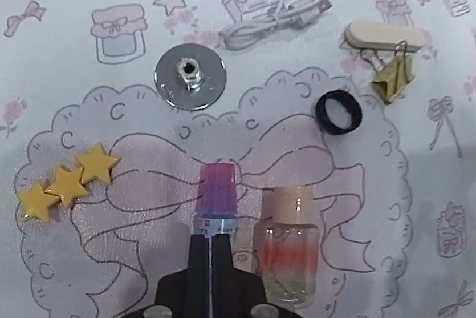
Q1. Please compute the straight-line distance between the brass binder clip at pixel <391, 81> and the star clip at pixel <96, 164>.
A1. ~6.7 in

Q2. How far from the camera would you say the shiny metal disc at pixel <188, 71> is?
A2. ~6.7 in

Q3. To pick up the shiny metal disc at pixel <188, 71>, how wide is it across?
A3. ~1.5 in

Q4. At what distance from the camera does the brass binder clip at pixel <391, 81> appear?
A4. ~7.2 in

